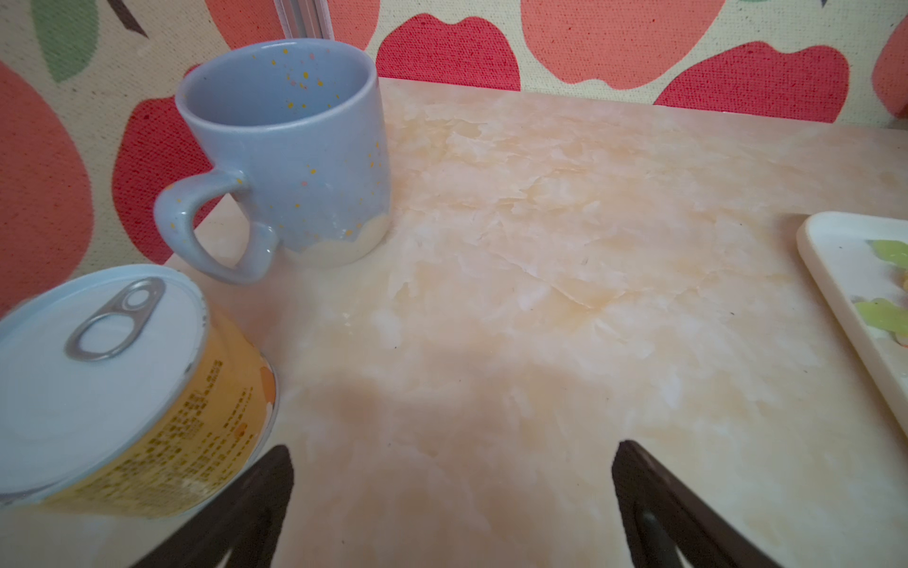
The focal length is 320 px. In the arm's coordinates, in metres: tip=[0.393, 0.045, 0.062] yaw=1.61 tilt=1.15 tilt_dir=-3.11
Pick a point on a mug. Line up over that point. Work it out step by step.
Mug: pixel (279, 107)
Spot straight below the gripper: (446, 486)
Offset right in the picture ~ -0.101 m
Offset up in the picture ~ 0.175 m
Picture right, in the arm's axes = (cos(yaw), sin(yaw)) = (cos(1.61), sin(1.61)) = (-0.039, 0.999)
Picture up, in the arm's axes = (-sin(yaw), cos(yaw)) = (-0.999, -0.039)
Move = offset right * picture right + offset up * picture up = -0.101 * (-0.039, 0.999) + 0.175 * (-0.999, -0.039) = (-0.171, -0.108) m
New position = tip + move = (0.393, 0.045) + (-0.171, -0.108) = (0.222, -0.063) m
Distance to move = sqrt((-0.171)**2 + (-0.108)**2) = 0.202 m
Already lined up (within 0.02 m)? 0.202 >= 0.02, so no
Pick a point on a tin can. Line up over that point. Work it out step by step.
Tin can: pixel (140, 387)
Spot straight below the gripper: (446, 486)
Offset right in the picture ~ -0.097 m
Offset up in the picture ~ 0.018 m
Picture right, in the arm's axes = (cos(yaw), sin(yaw)) = (cos(1.61), sin(1.61)) = (-0.039, 0.999)
Picture up, in the arm's axes = (-sin(yaw), cos(yaw)) = (-0.999, -0.039)
Move = offset right * picture right + offset up * picture up = -0.097 * (-0.039, 0.999) + 0.018 * (-0.999, -0.039) = (-0.014, -0.098) m
New position = tip + move = (0.393, 0.045) + (-0.014, -0.098) = (0.379, -0.053) m
Distance to move = sqrt((-0.014)**2 + (-0.098)**2) = 0.099 m
Already lined up (within 0.02 m)? 0.099 >= 0.02, so no
